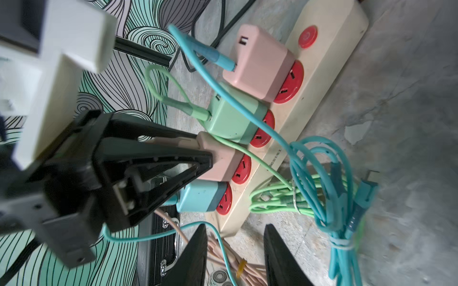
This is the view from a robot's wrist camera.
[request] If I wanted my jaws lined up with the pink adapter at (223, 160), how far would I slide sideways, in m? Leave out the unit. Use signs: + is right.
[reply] -0.011
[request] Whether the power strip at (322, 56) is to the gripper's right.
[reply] Yes
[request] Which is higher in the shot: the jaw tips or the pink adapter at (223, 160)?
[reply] The pink adapter at (223, 160)
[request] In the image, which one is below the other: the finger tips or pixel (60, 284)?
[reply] Pixel (60, 284)
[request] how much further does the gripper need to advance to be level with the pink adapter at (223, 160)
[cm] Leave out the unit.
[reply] 7.7
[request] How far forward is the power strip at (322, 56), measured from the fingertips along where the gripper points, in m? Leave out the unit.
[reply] 0.072
